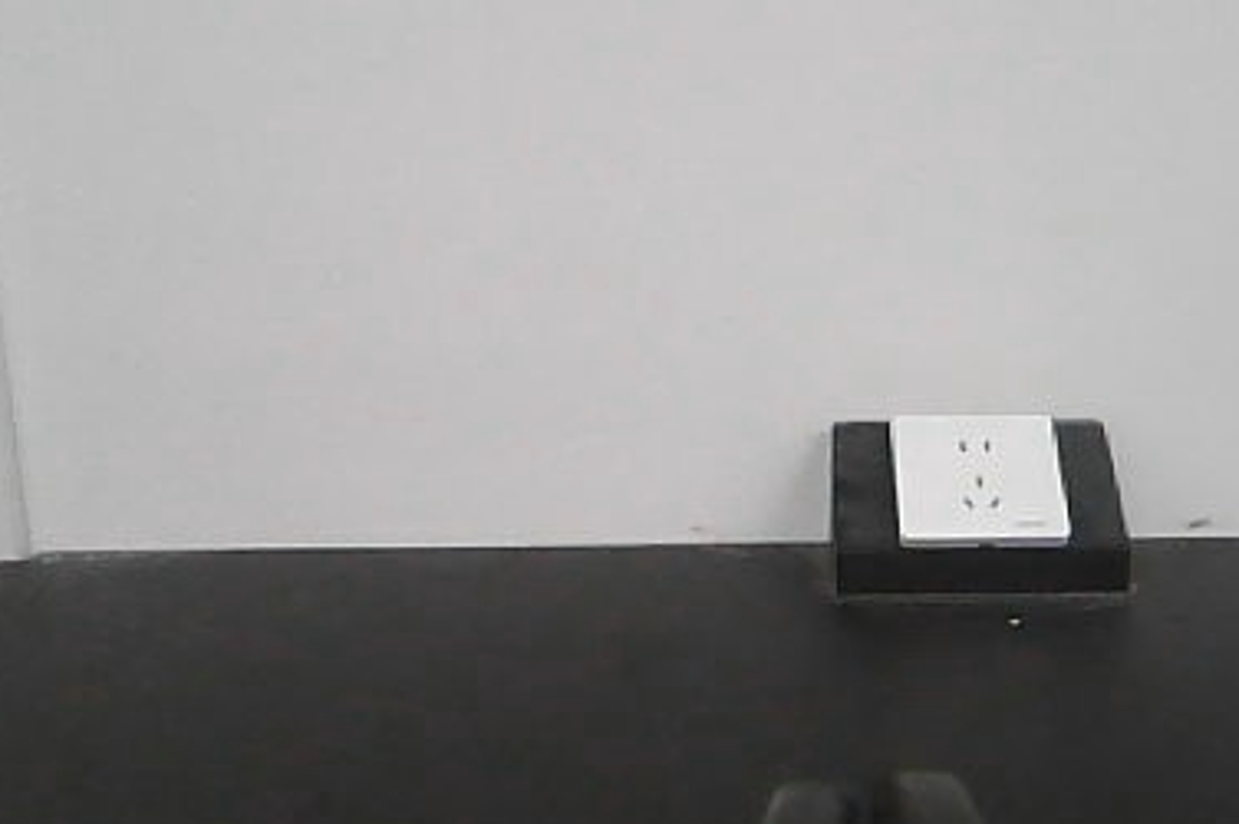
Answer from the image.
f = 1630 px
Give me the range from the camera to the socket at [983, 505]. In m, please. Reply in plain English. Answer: Measured from the camera, the socket at [983, 505] is 0.814m away.
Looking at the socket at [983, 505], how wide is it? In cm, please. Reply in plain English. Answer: The width of the socket at [983, 505] is 8.4cm.
